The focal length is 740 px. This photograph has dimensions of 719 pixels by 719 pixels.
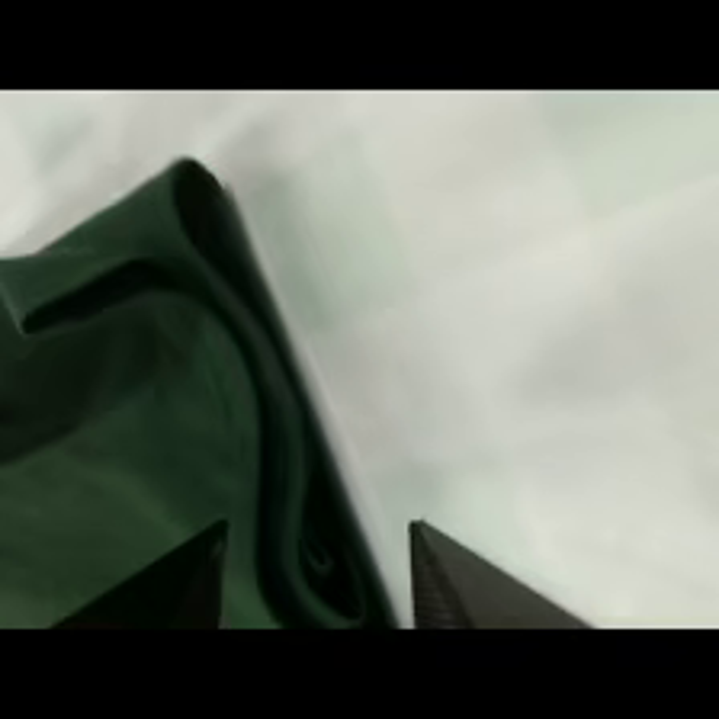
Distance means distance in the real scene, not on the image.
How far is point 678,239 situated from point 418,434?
82 millimetres

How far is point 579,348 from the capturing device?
167 mm

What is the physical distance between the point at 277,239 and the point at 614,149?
3.68 inches

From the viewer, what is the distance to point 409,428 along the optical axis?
0.203 meters

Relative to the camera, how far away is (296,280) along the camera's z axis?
210 millimetres

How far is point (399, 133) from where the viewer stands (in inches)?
6.88

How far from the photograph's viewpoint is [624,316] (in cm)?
15.8

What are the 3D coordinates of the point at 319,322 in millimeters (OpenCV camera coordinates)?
(2, -22, 211)

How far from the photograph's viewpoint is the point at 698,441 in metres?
0.158

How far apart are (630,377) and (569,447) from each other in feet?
0.079

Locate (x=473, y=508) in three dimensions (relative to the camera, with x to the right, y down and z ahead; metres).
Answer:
(0.044, 0.030, 0.202)

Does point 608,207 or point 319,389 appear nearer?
point 608,207

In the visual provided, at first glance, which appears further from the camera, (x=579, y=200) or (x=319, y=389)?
(x=319, y=389)

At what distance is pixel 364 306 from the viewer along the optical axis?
0.199 m

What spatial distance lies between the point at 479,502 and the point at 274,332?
7.7cm

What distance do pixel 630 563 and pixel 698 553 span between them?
0.016 m

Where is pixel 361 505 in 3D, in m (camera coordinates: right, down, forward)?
(0.015, 0.033, 0.228)

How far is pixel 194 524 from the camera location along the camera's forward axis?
0.260 meters

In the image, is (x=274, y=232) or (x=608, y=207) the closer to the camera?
(x=608, y=207)

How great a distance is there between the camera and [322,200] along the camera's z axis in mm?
195

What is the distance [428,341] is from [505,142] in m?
0.053
